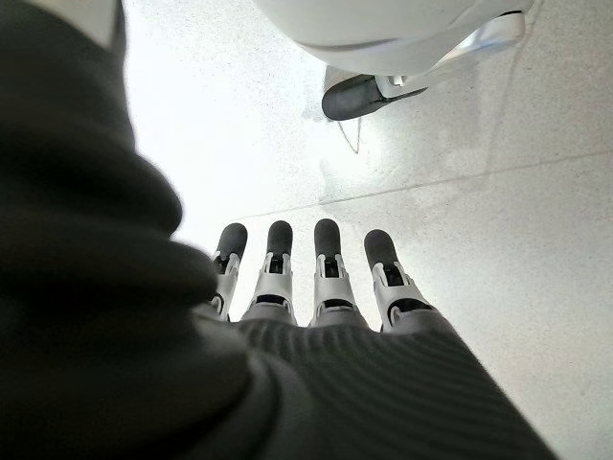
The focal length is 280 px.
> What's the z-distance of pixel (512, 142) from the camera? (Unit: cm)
Maybe 46.4 cm.
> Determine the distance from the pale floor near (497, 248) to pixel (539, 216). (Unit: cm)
Roughly 8.5 cm in a straight line.
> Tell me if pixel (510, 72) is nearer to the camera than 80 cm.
Yes.
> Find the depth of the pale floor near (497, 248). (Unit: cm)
Around 50.9 cm.
